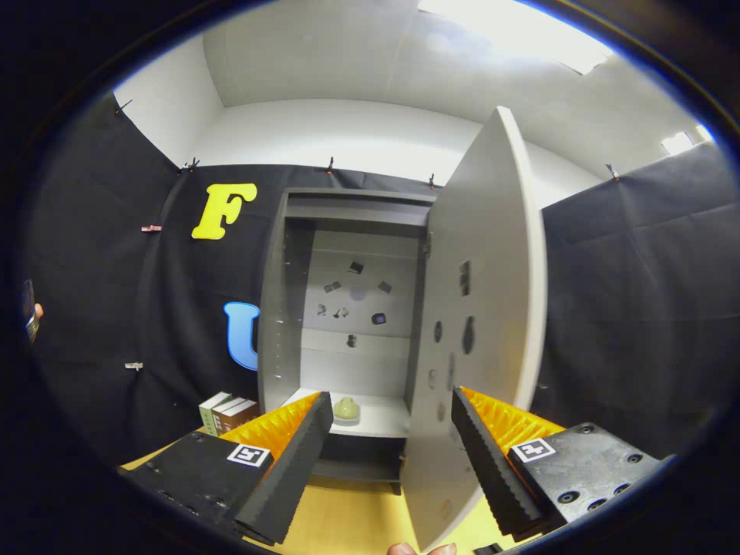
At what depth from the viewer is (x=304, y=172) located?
1100 millimetres

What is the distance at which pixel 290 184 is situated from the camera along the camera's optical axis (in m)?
1.066

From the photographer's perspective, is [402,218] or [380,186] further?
[380,186]

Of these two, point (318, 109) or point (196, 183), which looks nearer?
point (196, 183)

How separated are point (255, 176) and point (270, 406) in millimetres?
1106

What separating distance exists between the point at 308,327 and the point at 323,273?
0.687 feet

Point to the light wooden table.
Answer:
(355, 524)

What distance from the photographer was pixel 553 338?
952 millimetres

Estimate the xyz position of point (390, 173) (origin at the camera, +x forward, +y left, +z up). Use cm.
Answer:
(121.8, -9.6, 62.3)

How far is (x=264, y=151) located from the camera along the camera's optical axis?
45.70 inches

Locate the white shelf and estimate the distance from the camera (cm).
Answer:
(378, 421), 55.1 cm

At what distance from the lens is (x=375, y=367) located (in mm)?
757

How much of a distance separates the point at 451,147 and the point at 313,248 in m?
1.176

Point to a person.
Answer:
(444,551)

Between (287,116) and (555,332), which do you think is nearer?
(555,332)

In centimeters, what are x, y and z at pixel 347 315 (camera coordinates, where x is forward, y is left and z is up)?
(79.2, 7.3, -13.8)

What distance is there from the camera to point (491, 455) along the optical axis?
0.064 meters

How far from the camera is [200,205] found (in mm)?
975

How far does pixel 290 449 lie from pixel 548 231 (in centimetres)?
149.5

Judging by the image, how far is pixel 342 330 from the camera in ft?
2.569

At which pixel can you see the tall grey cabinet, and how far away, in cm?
(348, 308), 79.7 cm
